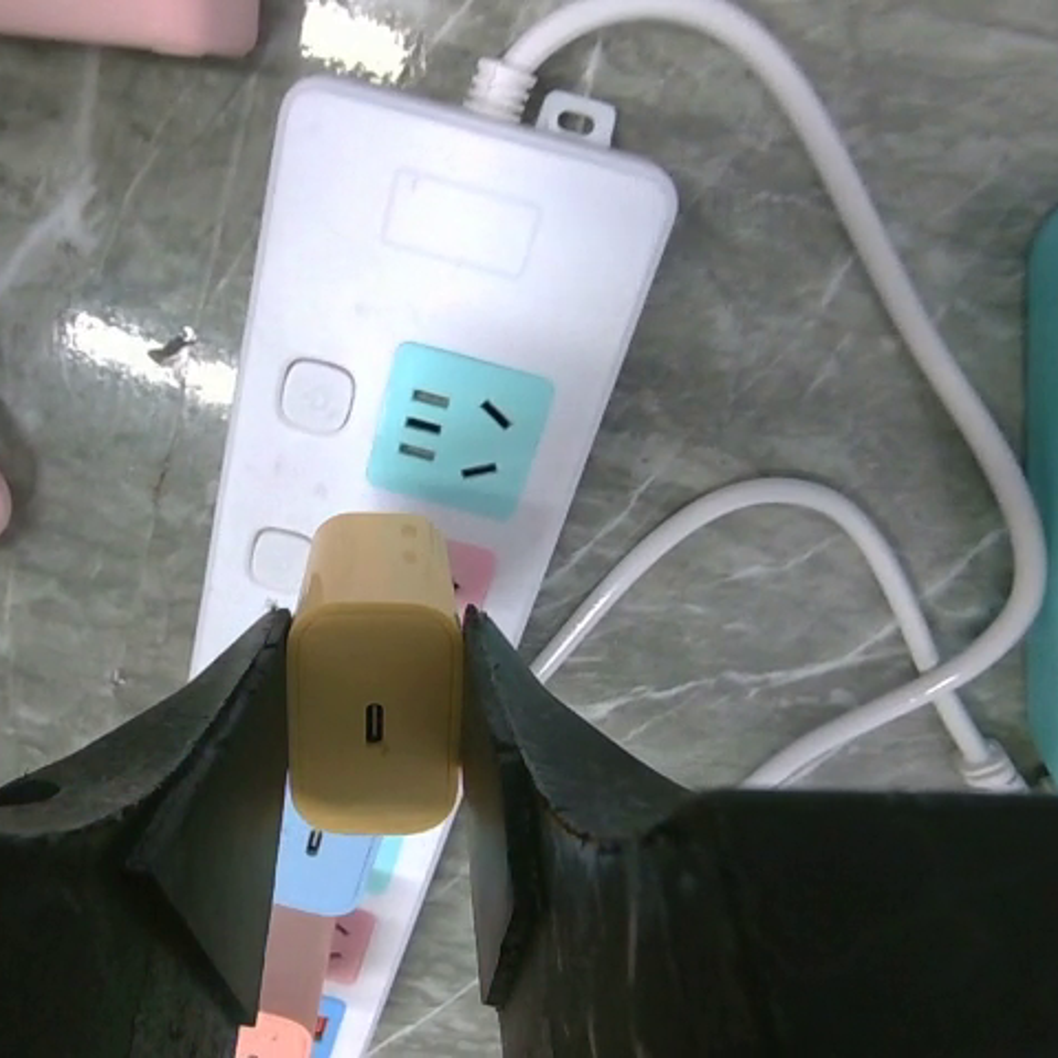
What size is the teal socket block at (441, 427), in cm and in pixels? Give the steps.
True span ≈ 3.4 cm
Opposite edges: (382, 412), (536, 452)
Span in the image = √((536 − 382)² + (452 − 412)²) = 159 px
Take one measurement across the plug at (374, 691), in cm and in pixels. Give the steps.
True span ≈ 5.6 cm
Opposite edges: (374, 514), (374, 832)
Span in the image = 832 − 514 = 318 px
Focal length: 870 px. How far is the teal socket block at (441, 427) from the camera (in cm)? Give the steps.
Distance from the camera = focal length × true span ÷ span in the image = 870 × 3.4 ÷ 159 = 18.6 cm
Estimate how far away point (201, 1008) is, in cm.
8.9
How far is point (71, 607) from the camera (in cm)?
25.5
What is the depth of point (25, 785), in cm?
7.8
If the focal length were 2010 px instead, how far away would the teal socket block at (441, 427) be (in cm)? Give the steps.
Distance from the camera = focal length × true span ÷ span in the image = 2010 × 3.4 ÷ 159 = 43.0 cm
